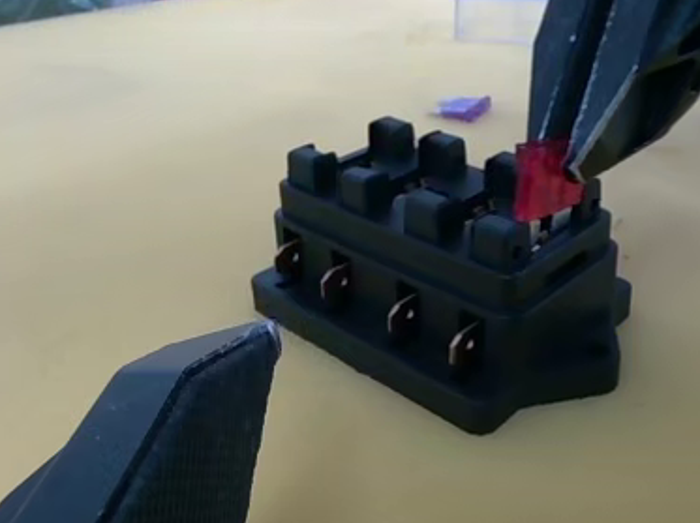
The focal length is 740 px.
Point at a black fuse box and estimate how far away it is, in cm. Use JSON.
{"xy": [473, 310], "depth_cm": 12.9}
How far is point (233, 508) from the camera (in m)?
0.085
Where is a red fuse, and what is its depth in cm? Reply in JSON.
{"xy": [545, 192], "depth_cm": 12.5}
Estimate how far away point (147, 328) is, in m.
0.158
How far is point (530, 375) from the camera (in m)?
0.133
